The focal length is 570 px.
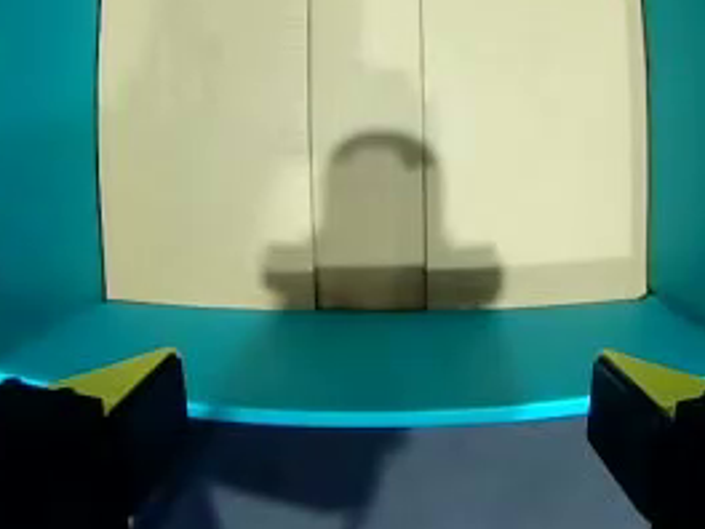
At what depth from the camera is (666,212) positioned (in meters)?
0.298

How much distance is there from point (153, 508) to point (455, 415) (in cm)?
30.3

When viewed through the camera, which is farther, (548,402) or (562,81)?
(562,81)

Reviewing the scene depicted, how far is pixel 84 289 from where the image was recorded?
1.084ft

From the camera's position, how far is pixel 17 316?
10.20 inches

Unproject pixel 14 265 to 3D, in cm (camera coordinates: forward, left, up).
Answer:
(25.7, 17.5, -0.9)

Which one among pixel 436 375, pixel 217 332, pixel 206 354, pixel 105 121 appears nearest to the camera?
pixel 436 375

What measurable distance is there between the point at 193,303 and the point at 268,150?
0.355 feet

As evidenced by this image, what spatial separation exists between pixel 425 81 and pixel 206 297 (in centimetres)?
18.9

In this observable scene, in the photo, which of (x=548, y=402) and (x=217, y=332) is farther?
(x=217, y=332)

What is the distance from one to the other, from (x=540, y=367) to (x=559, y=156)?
0.461ft

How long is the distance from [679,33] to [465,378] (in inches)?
8.61

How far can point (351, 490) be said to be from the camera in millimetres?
379

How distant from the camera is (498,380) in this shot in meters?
0.234

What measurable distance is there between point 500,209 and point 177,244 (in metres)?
0.200

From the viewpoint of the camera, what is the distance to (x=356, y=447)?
0.371 m

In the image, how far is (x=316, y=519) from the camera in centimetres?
38.6

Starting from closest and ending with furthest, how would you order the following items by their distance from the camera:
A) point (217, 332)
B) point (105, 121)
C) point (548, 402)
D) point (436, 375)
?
point (548, 402) → point (436, 375) → point (217, 332) → point (105, 121)

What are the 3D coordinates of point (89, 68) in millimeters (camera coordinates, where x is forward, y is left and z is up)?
(319, 172, 117)

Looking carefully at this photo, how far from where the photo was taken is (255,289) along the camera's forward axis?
34.7 centimetres

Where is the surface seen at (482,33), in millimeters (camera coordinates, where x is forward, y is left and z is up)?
(307, -76, 135)

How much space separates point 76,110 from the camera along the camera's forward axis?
0.310m

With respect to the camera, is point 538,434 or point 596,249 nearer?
point 596,249
